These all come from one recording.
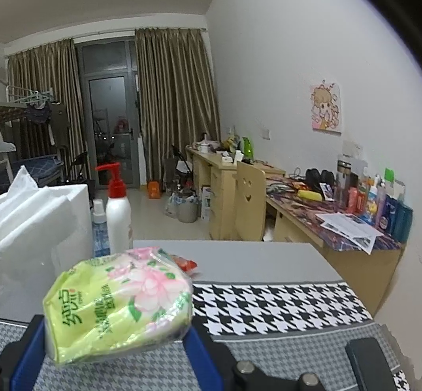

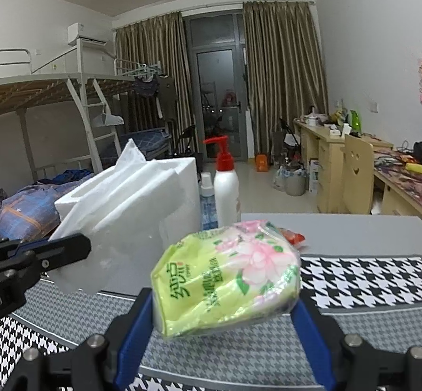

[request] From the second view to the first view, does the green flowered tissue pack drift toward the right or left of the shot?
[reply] left
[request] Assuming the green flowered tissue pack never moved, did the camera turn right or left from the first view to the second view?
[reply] left
